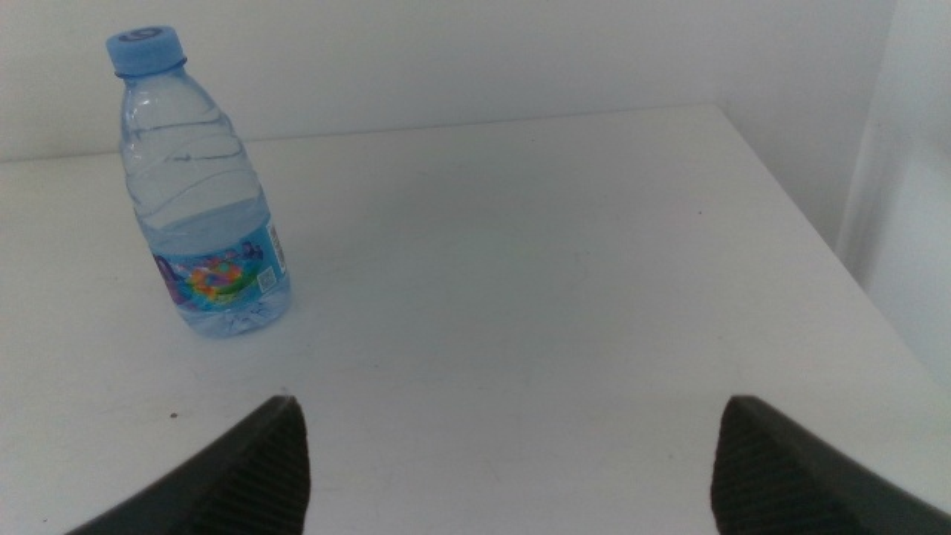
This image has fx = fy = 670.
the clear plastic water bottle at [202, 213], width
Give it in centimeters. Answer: Roughly 5.8 cm.
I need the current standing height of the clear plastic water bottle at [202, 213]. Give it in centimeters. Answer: Roughly 16.1 cm.
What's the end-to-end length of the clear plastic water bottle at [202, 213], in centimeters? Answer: Roughly 16.3 cm.
